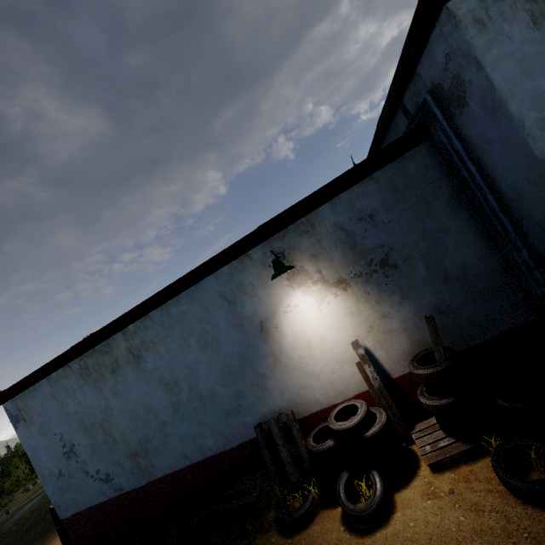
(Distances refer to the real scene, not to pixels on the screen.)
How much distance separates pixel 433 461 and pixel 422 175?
4090 millimetres

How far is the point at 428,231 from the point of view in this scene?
171 inches

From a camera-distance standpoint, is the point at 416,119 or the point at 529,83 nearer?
the point at 529,83

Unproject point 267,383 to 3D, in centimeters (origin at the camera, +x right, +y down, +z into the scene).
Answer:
(-9, 211, 516)

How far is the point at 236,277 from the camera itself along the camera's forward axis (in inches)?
202

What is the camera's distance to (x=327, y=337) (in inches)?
191

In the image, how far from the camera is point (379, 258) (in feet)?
14.9

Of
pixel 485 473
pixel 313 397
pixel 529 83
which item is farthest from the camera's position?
pixel 313 397

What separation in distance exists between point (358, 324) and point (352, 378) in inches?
38.2

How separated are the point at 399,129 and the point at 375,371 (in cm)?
439

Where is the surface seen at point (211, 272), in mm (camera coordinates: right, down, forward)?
(-1158, 8, 5184)

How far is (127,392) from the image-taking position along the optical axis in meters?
5.92

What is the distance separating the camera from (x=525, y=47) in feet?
8.48

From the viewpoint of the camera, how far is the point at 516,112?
2.64 meters

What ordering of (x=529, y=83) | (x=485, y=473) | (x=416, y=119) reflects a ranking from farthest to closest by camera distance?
(x=416, y=119) > (x=485, y=473) > (x=529, y=83)

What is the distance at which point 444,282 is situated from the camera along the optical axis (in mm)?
4344

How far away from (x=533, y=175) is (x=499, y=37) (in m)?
1.38

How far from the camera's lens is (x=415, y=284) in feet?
14.6

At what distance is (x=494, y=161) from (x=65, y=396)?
29.8ft

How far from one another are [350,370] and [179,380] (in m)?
3.42

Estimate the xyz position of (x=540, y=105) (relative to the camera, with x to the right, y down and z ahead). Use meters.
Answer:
(2.55, -1.60, 2.60)

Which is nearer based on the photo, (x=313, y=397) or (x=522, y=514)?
(x=522, y=514)

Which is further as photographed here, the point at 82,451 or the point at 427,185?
the point at 82,451
